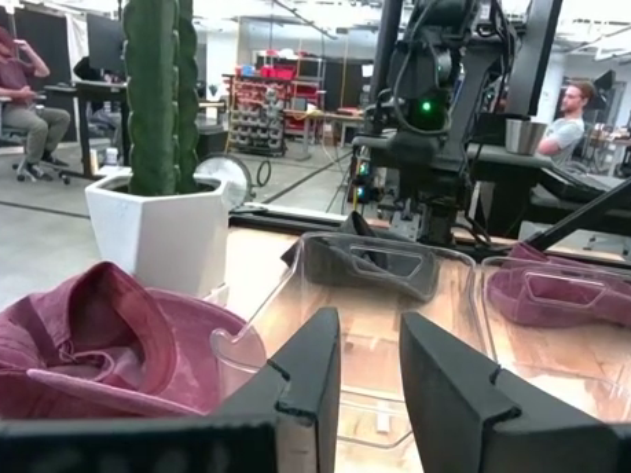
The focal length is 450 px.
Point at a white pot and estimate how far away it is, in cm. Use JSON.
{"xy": [161, 234], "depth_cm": 43.4}
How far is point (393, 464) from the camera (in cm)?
28.6
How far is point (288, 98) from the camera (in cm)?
446.5
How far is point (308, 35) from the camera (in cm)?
441.2
